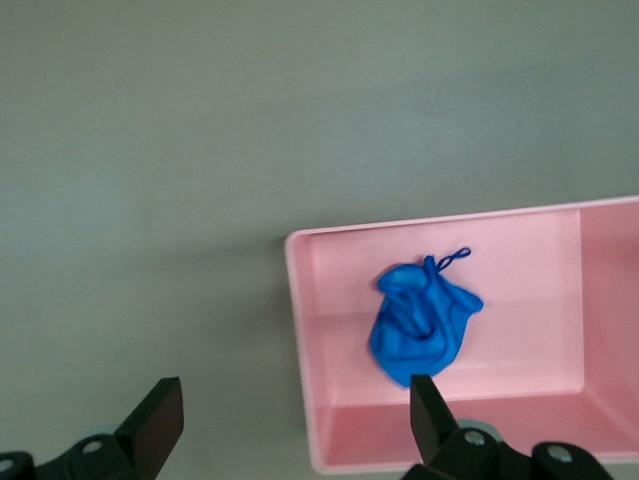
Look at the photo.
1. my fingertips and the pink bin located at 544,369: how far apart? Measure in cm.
39.2 centimetres
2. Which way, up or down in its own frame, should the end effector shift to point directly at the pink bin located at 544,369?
down
